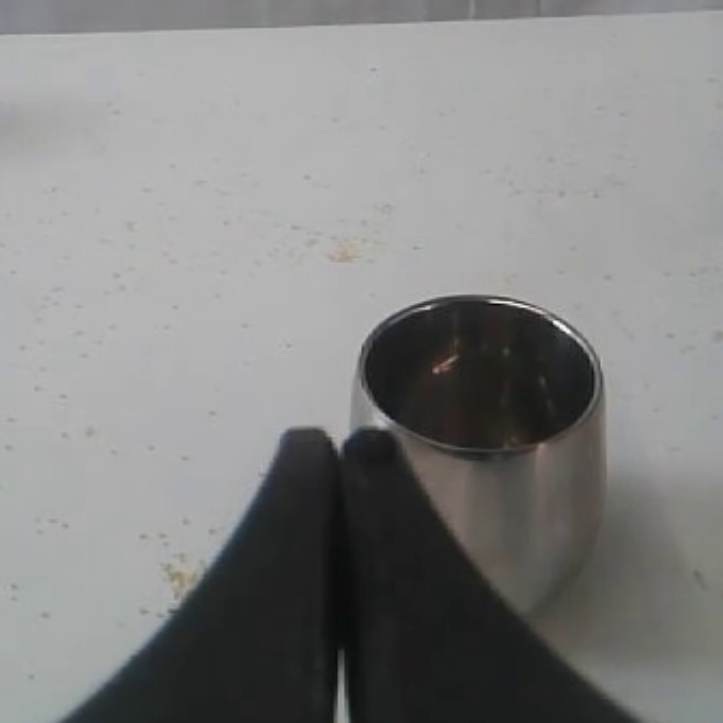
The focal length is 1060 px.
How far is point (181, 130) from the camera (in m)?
0.59
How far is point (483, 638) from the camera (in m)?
0.08
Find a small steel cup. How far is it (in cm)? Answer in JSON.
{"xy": [487, 388], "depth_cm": 32.9}
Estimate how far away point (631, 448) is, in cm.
36.2
